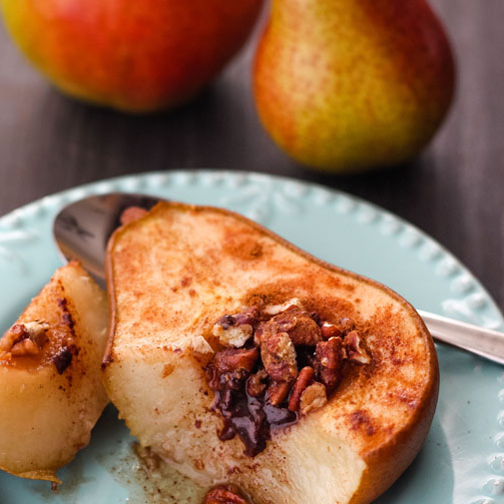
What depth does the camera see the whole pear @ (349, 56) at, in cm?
40.5 centimeters
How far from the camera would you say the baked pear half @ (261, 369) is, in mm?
334 millimeters
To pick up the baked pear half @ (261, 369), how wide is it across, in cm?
6.1 centimeters
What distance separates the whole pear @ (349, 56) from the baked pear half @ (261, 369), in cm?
11.5 centimeters
